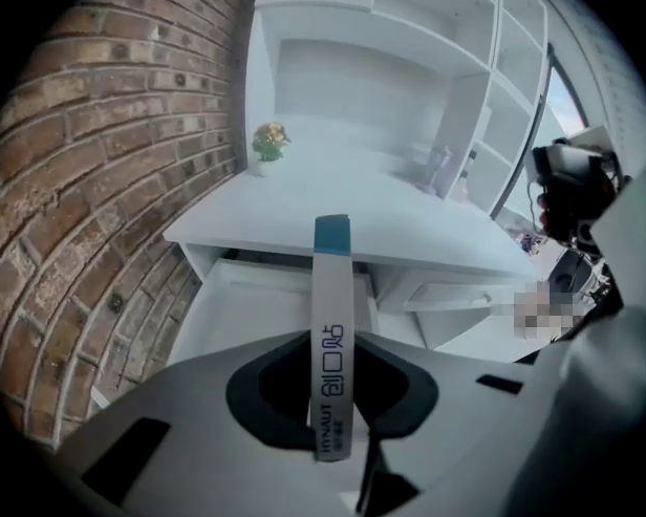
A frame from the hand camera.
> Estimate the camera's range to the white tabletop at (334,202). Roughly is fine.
305 mm.
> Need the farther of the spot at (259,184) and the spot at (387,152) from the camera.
The spot at (387,152).
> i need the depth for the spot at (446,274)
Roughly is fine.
242 mm.
